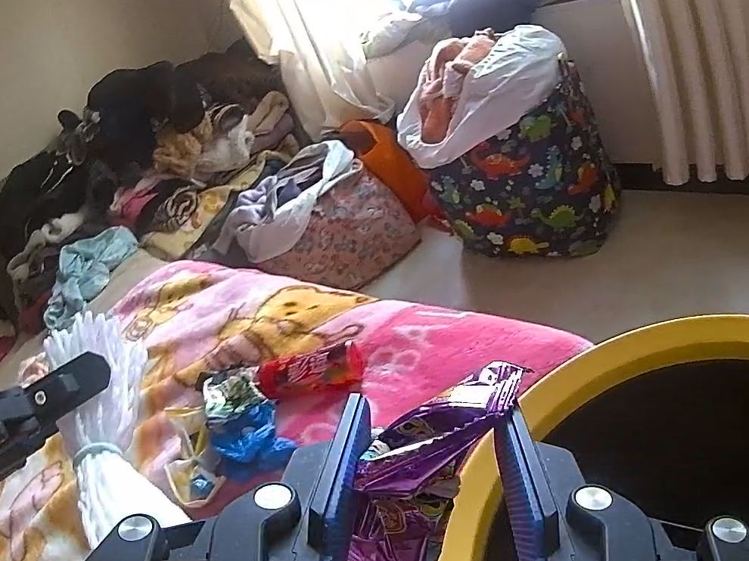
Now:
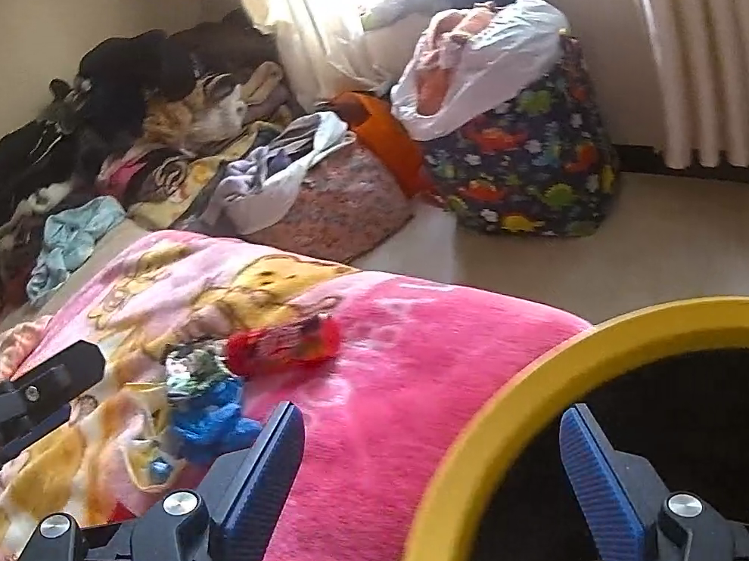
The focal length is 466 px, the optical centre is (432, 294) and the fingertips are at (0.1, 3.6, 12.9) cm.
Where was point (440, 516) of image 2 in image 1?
[463, 515]
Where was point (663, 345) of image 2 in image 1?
[655, 359]
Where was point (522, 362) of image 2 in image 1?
[530, 380]
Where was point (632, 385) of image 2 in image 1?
[630, 397]
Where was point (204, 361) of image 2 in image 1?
[239, 386]
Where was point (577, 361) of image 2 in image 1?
[578, 377]
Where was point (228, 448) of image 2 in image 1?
[265, 465]
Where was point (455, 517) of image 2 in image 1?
[476, 516]
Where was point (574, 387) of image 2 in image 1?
[574, 401]
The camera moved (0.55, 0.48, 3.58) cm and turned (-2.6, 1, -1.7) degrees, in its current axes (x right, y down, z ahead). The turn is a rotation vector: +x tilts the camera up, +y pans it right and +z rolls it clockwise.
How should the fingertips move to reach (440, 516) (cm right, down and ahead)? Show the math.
In image 1: (463, 515)
Lens distortion: significant, but it mostly cancels in the depth
With the camera's turn undone = (463, 515) rotated by (2.6, -1, 1.7) degrees = (448, 490)
Disparity in y = 490 − 516 = -26 px
Pixels from centre = 490 − 294 = 196 px
Depth = (focal length × move down − pixels from centre × move ahead) ÷ disparity = (466 × 0.48 − 196 × 3.58) ÷ (-26) = (223.68 − 701.68) ÷ (-26) = -478 ÷ (-26) = 18.4 cm
Right of the camera ≈ 0.3 cm
Down from the camera ≈ 9.6 cm
From the fingertips = (right, down, depth) − fingertips = (0.3, 9.6, 18.4) − (0.1, 3.6, 12.9) = (0.2, 6.0, 5.5) cm
Would the fingertips close on that exact spot? no
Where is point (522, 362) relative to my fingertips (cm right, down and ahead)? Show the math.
In image 1: (530, 380)
Lens distortion: small
With the camera's turn undone = (530, 380) rotated by (2.6, -1, 1.7) degrees = (519, 361)
Disparity in x = 519 − 522 = -3 px, too small to triangulate
Estimated depth ≈ 28.6 cm
Right of the camera = (x − centre x) × depth ÷ focal length = (522 − 432) × 28.6 ÷ 466 = 5.5 cm
Down from the camera = (y − centre y) × depth ÷ focal length = (362 − 294) × 28.6 ÷ 466 = 4.2 cm
From the fingertips = (right, down, depth) − fingertips = (5.5, 4.2, 28.6) − (0.1, 3.6, 12.9) = (5.4, 0.6, 15.7) cm
Would the fingertips close on that exact spot? no
